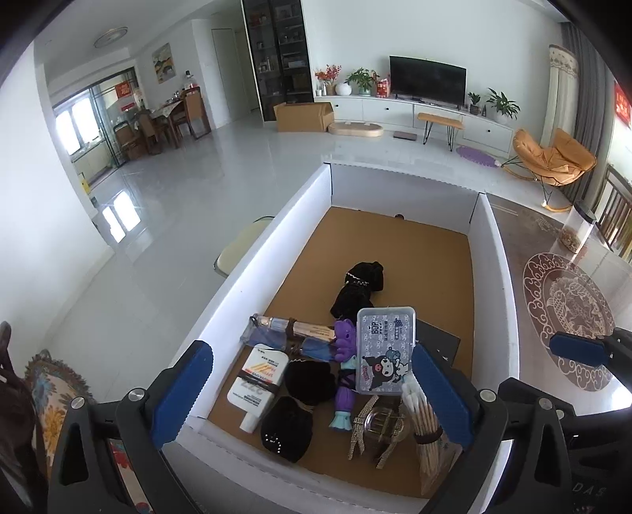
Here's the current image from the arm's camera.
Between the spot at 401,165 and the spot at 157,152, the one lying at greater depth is the spot at 157,152.
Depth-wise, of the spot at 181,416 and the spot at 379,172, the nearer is the spot at 181,416.
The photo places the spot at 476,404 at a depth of 56 mm.
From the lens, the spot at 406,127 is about 2222 mm away.
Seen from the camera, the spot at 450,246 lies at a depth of 386 mm.
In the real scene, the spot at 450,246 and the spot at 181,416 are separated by 450 mm, point to point.
